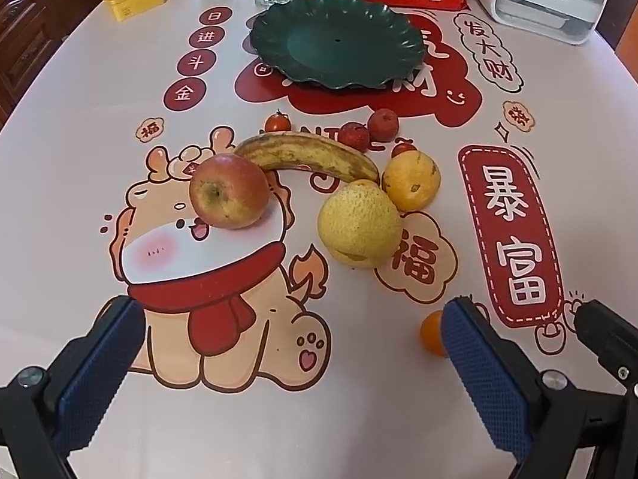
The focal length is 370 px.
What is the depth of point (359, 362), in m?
0.265
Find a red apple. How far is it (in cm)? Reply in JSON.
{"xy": [229, 190], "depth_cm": 29.2}
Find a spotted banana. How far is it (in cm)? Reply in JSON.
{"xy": [309, 154], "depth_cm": 34.0}
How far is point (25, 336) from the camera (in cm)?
27.4
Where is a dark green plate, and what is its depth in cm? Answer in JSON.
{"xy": [339, 44], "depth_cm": 47.4}
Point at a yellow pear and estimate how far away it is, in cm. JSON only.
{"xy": [360, 223], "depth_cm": 25.7}
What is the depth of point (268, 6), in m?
0.543
